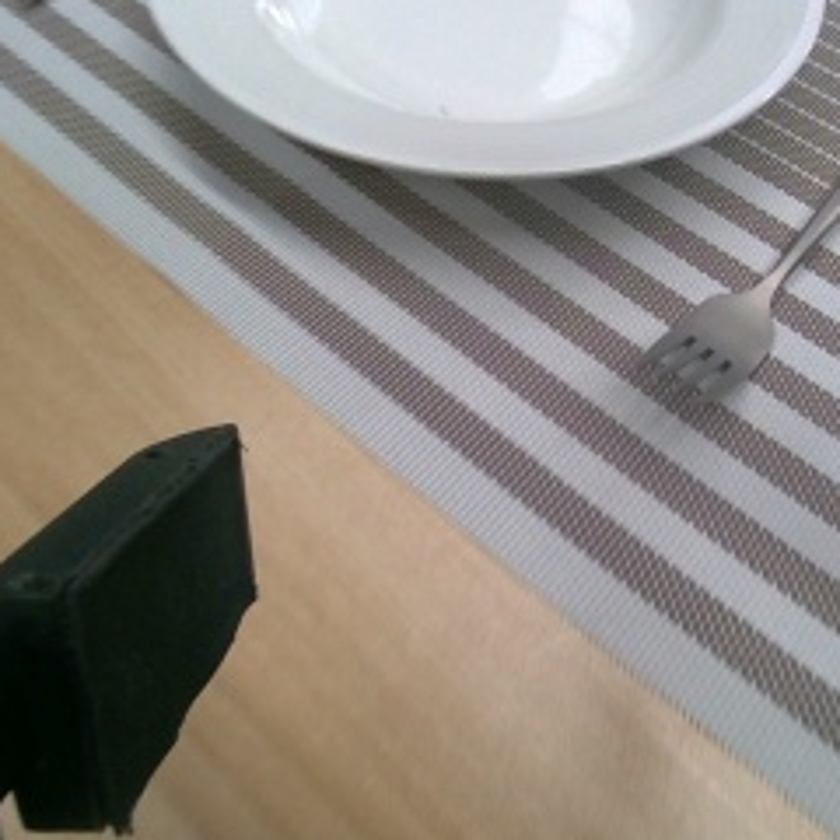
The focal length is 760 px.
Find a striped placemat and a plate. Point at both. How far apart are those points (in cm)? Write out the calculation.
Striped placemat: at (456, 306), depth ≈ 21.3 cm
Plate: at (474, 89), depth ≈ 24.6 cm
Difference in the image plane ≈ 7.5 cm
Depth difference = 24.6 − 21.3 = 3.3 cm
Straight-line distance = √(difference in the image plane² + depth difference²) = √(7.5² + 3.3²) = 8.2 cm
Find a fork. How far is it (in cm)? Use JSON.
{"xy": [712, 348], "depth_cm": 20.8}
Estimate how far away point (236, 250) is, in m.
0.219
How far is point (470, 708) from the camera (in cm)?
16.5
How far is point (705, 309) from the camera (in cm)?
21.4
